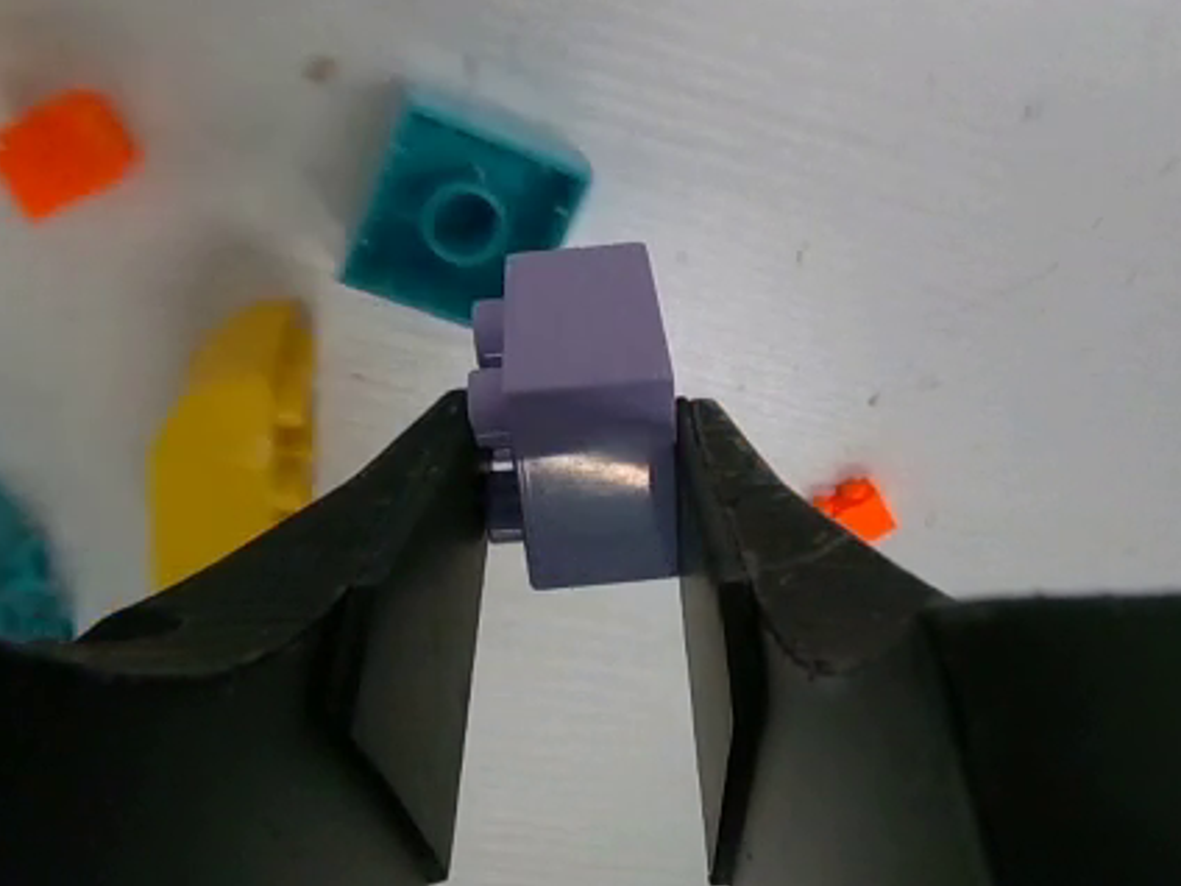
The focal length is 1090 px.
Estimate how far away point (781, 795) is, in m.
0.073
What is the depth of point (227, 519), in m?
0.179
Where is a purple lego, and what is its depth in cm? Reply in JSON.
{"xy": [572, 388], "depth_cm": 13.3}
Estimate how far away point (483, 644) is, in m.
0.233
